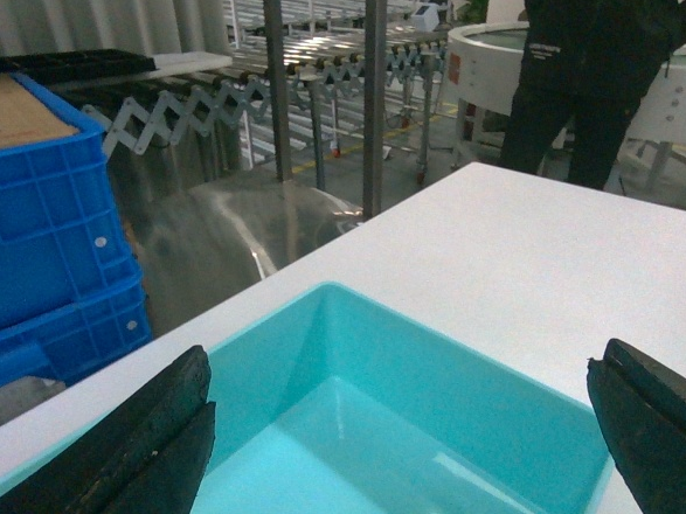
How far does the hand need to go straight ahead to be even with the blue box at x=448, y=362?
1) 10 cm
2) 3 cm
3) 5 cm
4) 18 cm
=> 4) 18 cm
which way to nudge the arm for the blue box at x=448, y=362, left or right
1) left
2) right
=> 2) right
how far is the blue box at x=448, y=362 off the gripper line vertically in the hand cam
1) down by 17 cm
2) up by 17 cm
=> 1) down by 17 cm
